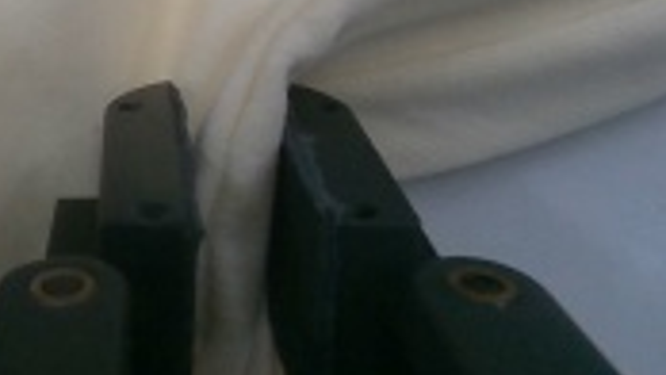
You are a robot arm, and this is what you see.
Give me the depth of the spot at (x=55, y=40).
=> 11.6 cm.
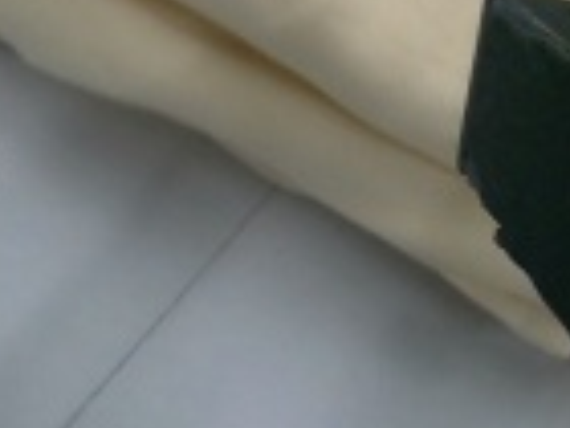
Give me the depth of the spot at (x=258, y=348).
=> 16.5 cm.
